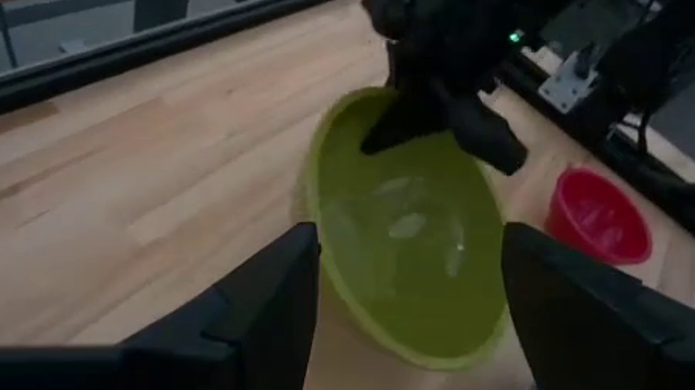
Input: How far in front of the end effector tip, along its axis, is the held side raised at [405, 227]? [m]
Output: 0.273 metres along the approach axis.
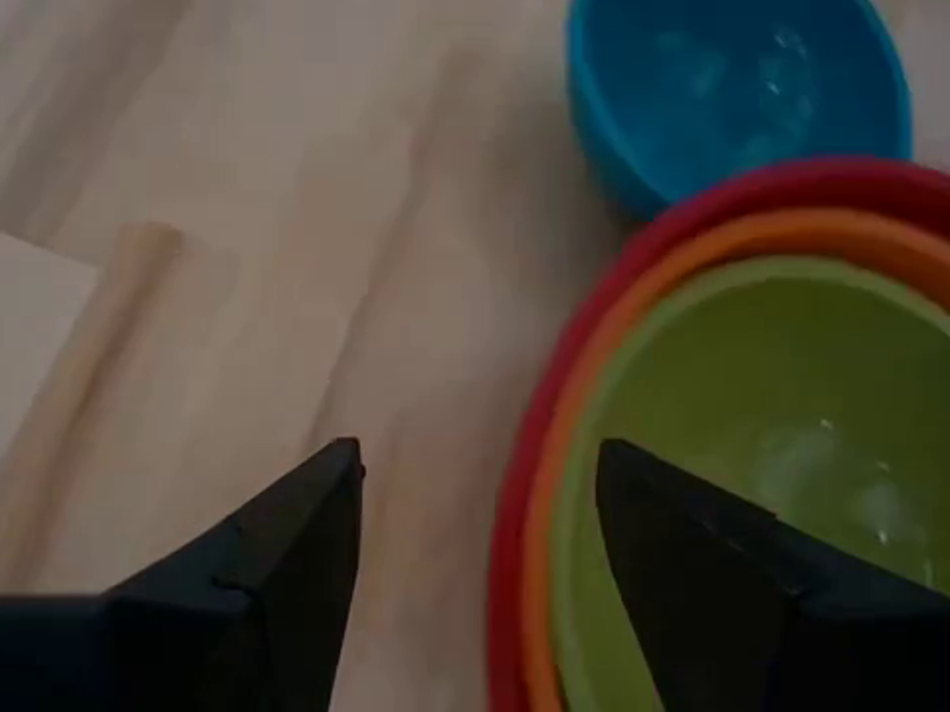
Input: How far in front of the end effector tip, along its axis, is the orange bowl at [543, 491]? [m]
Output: 0.050 metres along the approach axis.
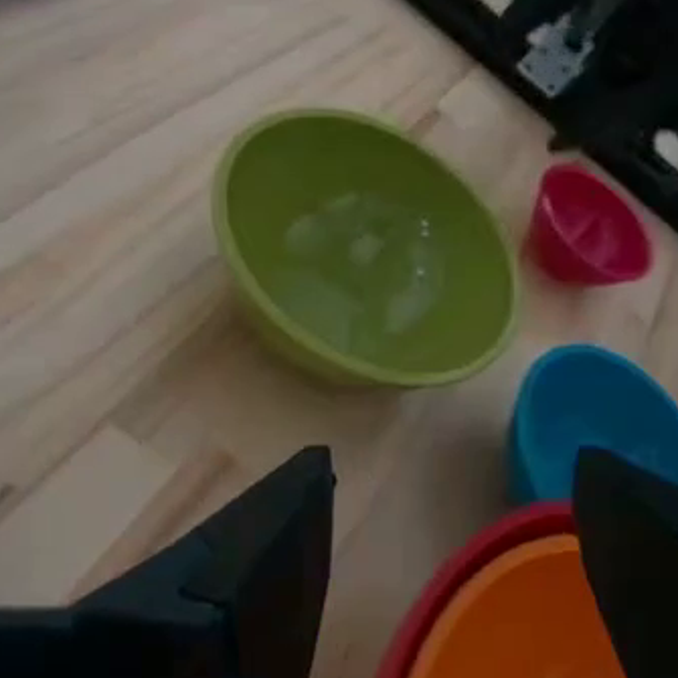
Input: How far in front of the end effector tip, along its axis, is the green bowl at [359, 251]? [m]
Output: 0.351 metres along the approach axis.
